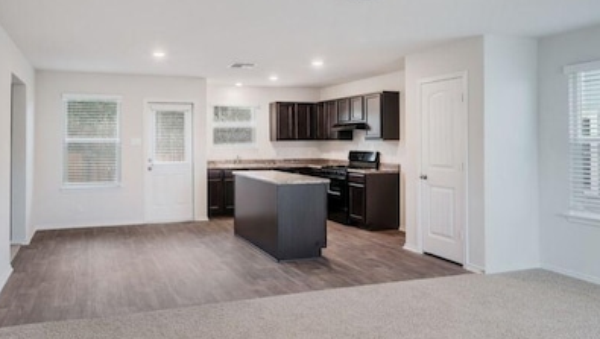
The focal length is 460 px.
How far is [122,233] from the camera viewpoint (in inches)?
249

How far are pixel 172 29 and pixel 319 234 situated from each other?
2.77 m

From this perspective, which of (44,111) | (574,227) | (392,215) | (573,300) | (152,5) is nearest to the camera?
(152,5)

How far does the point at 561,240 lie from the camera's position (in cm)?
515

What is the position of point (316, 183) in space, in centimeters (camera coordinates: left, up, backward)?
(-16, -16, -535)

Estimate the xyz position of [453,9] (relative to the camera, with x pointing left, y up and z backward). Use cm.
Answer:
(-123, 132, -403)

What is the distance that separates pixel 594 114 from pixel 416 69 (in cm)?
180

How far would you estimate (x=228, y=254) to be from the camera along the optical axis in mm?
5331

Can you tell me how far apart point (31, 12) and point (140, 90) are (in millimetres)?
3441

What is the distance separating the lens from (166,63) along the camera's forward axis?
597 cm

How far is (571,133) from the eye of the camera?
5.00m

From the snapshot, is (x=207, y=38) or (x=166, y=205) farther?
(x=166, y=205)

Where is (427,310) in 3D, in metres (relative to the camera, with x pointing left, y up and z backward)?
(-0.96, -1.10, -3.77)

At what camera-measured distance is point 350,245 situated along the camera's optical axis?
6.06 metres

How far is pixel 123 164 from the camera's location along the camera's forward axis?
6868 mm

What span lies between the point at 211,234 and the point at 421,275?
2.96 metres

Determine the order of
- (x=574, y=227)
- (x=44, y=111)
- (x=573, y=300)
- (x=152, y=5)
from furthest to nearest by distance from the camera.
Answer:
(x=44, y=111) > (x=574, y=227) > (x=573, y=300) > (x=152, y=5)

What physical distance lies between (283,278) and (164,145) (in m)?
3.79

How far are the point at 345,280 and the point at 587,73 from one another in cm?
305

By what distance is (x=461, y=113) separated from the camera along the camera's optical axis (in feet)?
17.1

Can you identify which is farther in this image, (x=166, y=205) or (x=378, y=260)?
(x=166, y=205)

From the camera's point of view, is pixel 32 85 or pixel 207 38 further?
pixel 32 85

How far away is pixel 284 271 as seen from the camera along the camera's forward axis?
4740 mm
